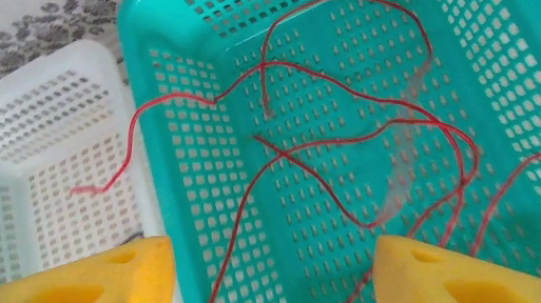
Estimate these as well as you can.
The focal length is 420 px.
Say someone nudges the white basket at (42, 133) straight away from the middle of the picture. Would it slide right or left? Answer: left
If the photo were flipped horizontally, which side would the white basket at (42, 133) be on, right or left? Answer: right
